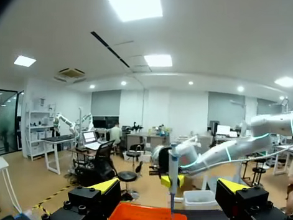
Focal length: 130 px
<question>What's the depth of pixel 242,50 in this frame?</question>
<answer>It's roughly 1.85 m from the lens.</answer>
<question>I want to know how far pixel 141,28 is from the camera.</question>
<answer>1.83 m or so.</answer>
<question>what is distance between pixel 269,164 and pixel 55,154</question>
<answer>Roughly 5.92 m.</answer>
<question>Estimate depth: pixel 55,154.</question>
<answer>Maybe 2.30 m.</answer>
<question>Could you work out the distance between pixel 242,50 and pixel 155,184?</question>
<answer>3.12 m</answer>
